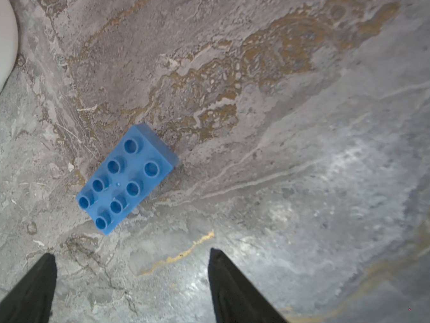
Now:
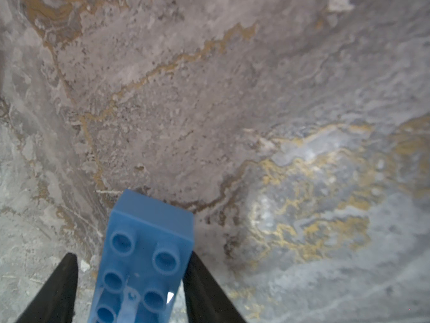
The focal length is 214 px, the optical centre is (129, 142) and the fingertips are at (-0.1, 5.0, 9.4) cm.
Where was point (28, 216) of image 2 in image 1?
[36, 135]
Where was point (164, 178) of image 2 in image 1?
[116, 94]
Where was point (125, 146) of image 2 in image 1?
[93, 75]
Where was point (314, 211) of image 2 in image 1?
[204, 105]
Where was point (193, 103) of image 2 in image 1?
[130, 41]
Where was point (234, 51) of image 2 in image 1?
[151, 5]
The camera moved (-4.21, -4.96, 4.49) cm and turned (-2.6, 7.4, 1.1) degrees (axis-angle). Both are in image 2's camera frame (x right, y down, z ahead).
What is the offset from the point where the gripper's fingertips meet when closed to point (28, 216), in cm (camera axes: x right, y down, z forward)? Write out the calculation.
Same point in image 1: (36, 135)
Lens distortion: small
Without the rotation = (36, 135) rotated by (2.6, -7.4, -1.1) degrees = (0, 127)
Shift in y = 127 - 216 = -89 px
Pixels from centre = 127 - 142 = -15 px
Depth = (focal length × move down - pixels from centre × move ahead) / shift = (214 × (-4.96) - (-15) × 4.49) / (-89) = (-1061.44 - (-67.35)) / (-89) = -994.09 / (-89) = 11.2 cm
Right of the camera ≈ -5.3 cm
Down from the camera ≈ 3.7 cm
Offset = (right, down, depth) - fingertips = (-5.3, 3.7, 11.2) - (-0.1, 5.0, 9.4) = (-5.2, -1.3, 1.8) cm
Between the fingers? no
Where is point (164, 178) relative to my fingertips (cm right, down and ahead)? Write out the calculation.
Same point in image 1: (116, 94)
Lens distortion: small, but non-square pixels can throw off triangulation
Depth by eye ≈ 9.2 cm
Right of the camera = (x - centre x) × depth / focal length = (164 - 129) × 9.2 / 214 = 1.5 cm
Down from the camera = (y - centre y) × depth / focal length = (178 - 142) × 9.2 / 214 = 1.5 cm
Offset = (right, down, depth) - fingertips = (1.5, 1.5, 9.2) - (-0.1, 5.0, 9.4) = (1.6, -3.5, -0.2) cm
Between the fingers? no
